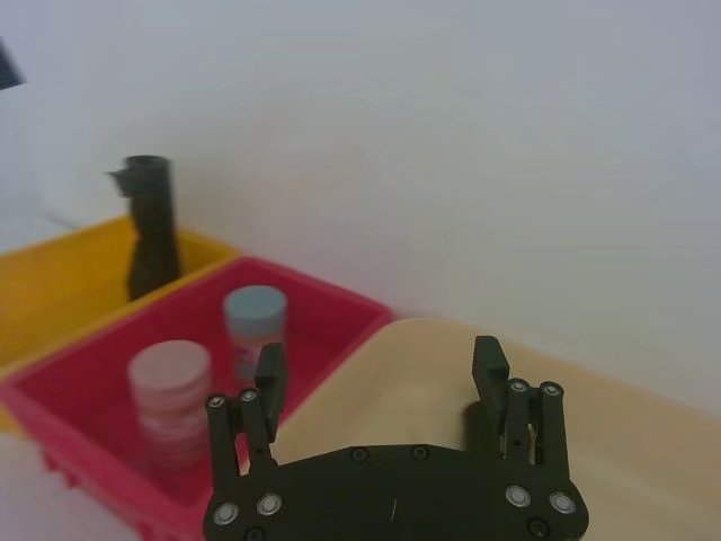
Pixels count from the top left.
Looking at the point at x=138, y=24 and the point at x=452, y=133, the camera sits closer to the point at x=452, y=133.
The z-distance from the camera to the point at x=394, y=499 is 0.10 m.
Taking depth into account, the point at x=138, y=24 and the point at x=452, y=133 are 0.34 m apart.
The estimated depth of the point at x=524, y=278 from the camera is 0.32 m.
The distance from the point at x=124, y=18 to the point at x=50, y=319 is 0.31 m.
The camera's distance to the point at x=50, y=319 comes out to 0.45 m.
